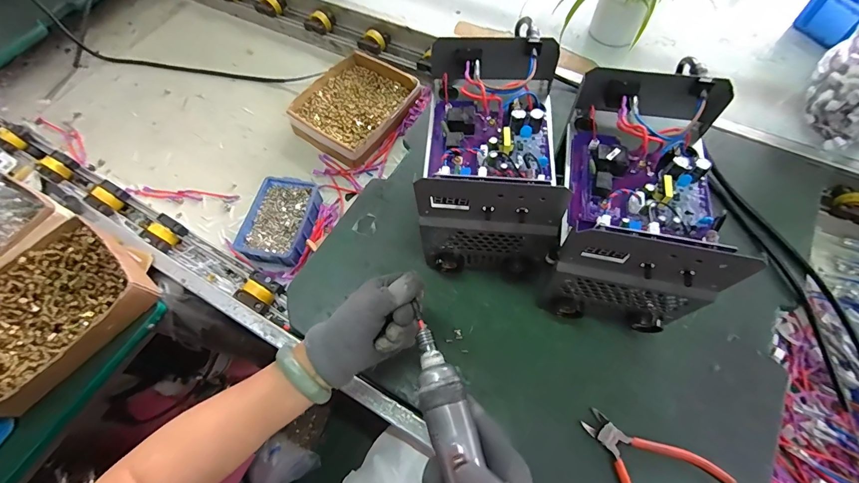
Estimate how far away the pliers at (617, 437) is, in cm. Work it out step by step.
Edges: (594, 415), (737, 481)
Physical size parallel to the image plane ≈ 16.6 cm
Size in the image = √((737 - 594)² + (481 - 415)²) = 157 px
Focal length ≈ 380 px
Depth = focal length · physical size / size in the image = 380 · 16.6 / 157 = 40.2 cm
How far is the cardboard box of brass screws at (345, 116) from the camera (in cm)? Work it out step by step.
Edges: (393, 66), (316, 148)
Physical size parallel to the image plane ≈ 22.4 cm
Size in the image = √((393 - 316)² + (148 - 66)²) = 112 px
Depth = focal length · physical size / size in the image = 380 · 22.4 / 112 = 76.0 cm
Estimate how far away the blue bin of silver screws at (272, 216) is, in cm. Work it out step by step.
Edges: (299, 179), (261, 261)
Physical size parallel to the image plane ≈ 15.4 cm
Size in the image = √((299 - 261)² + (261 - 179)²) = 90 px
Depth = focal length · physical size / size in the image = 380 · 15.4 / 90 = 65.0 cm
